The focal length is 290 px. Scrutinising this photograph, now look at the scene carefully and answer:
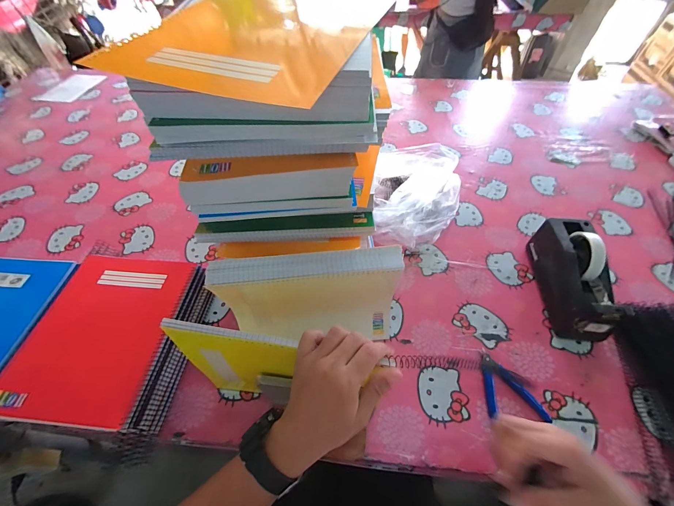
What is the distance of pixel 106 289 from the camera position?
0.490 meters

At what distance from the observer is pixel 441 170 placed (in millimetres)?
653

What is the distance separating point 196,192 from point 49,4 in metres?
1.749

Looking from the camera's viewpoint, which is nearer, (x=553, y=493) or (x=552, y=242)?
(x=553, y=493)

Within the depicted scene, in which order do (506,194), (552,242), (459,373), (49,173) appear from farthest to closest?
(49,173) > (506,194) > (552,242) > (459,373)

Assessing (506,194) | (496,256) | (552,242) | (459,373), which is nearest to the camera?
(459,373)

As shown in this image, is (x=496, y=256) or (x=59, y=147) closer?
(x=496, y=256)

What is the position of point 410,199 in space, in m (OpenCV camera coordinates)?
(0.152, -0.110, 0.600)

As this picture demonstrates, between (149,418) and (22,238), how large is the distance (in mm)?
571

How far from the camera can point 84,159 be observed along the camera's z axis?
0.827 meters

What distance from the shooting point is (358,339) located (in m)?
0.277

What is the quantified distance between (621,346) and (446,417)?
329 millimetres

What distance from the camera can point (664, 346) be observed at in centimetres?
46.2

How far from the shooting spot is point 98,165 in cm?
80.8

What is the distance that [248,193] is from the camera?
13.99 inches

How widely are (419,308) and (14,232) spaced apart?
0.908m

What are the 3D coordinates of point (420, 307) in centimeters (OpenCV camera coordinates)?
(15.5, 10.1, 53.5)

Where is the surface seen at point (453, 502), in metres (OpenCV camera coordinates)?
(0.198, 0.423, 0.491)

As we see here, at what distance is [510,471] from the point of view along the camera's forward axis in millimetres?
241

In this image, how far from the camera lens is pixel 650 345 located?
47.0cm

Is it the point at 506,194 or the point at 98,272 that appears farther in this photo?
the point at 506,194

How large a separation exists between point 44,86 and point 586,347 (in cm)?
185.1

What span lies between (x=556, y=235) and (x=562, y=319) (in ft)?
0.479
